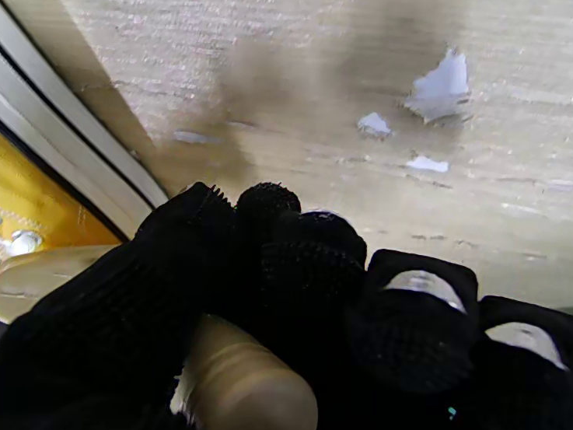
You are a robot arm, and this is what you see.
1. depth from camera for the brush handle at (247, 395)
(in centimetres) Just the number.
7.3
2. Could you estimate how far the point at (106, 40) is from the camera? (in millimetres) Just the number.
137
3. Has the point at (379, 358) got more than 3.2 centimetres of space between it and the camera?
Yes
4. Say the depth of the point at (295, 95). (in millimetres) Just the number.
135
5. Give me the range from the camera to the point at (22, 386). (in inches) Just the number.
2.3
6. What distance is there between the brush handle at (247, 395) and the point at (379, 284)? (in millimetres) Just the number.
30
